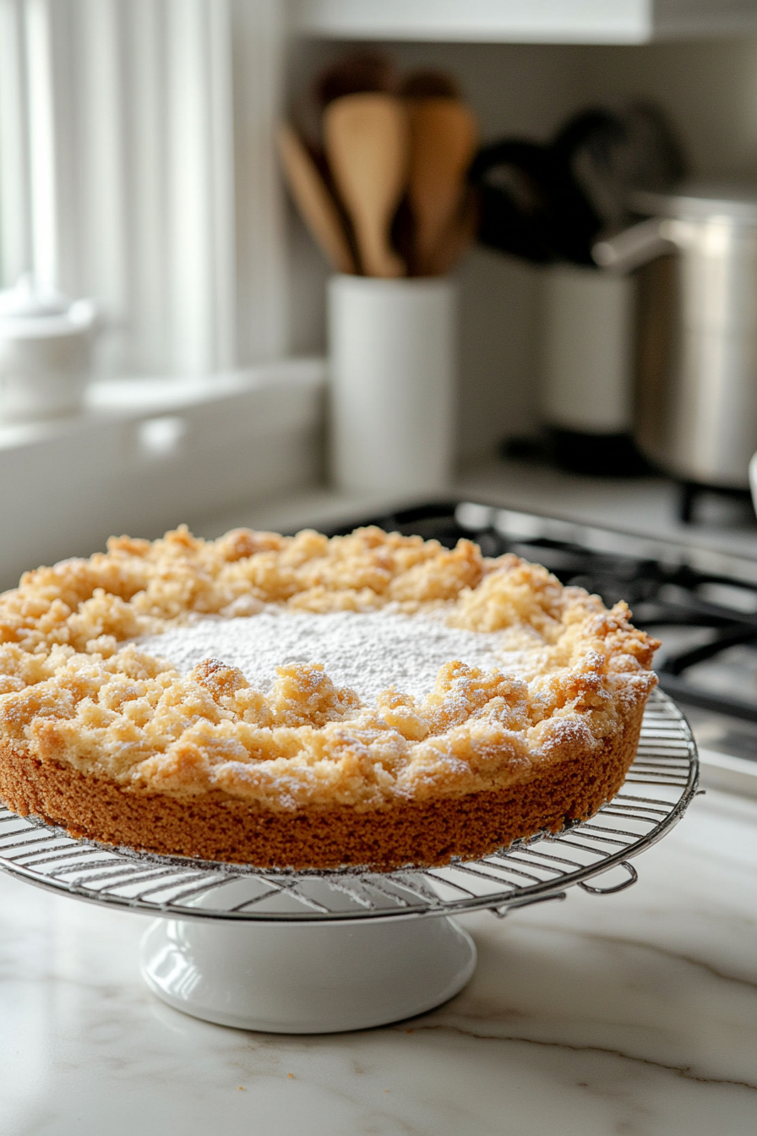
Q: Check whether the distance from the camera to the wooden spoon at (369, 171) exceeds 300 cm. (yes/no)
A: no
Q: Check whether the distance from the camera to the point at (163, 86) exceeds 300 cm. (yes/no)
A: no
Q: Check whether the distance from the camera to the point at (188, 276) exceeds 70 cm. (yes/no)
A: yes
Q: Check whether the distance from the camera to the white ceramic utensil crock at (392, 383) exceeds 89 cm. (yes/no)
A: yes
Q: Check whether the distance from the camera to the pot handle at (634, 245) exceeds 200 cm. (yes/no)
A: no
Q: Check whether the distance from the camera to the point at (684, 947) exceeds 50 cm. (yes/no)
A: yes
